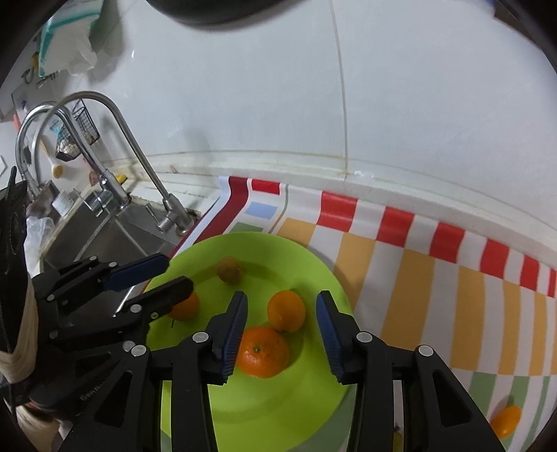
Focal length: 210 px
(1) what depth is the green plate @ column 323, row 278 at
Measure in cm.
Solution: It's 17.8 cm away.
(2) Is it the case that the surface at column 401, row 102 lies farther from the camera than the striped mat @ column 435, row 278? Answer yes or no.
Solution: No
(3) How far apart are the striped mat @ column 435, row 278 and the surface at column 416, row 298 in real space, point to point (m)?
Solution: About 0.033 m, straight-line.
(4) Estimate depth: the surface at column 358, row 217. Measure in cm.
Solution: 22.7 cm, roughly.
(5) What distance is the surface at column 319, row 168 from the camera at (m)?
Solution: Close to 0.234 m.
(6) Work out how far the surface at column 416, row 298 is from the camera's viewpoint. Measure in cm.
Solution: I'd estimate 16.5 cm.
